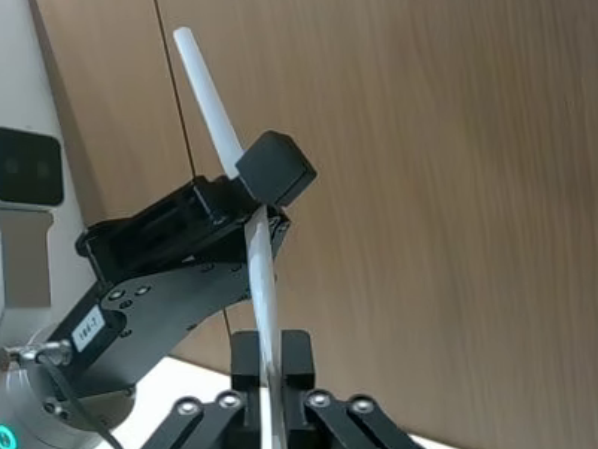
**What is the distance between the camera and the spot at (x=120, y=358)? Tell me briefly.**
From the lens, the spot at (x=120, y=358) is about 22 centimetres away.

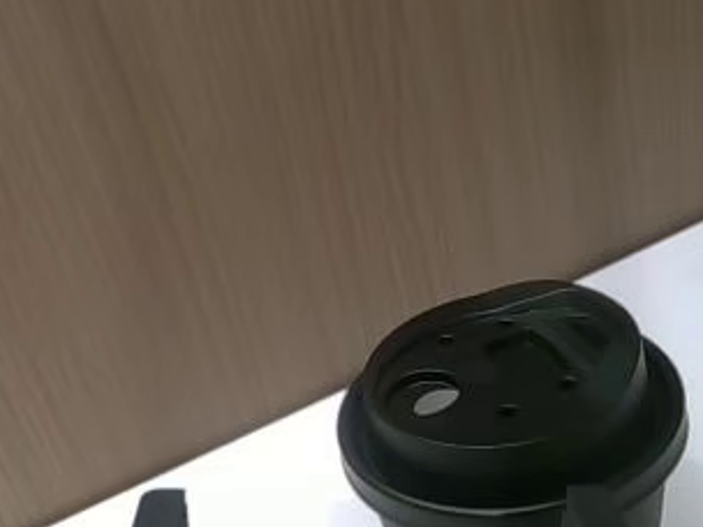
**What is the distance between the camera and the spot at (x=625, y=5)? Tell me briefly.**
From the lens, the spot at (x=625, y=5) is about 43 centimetres away.

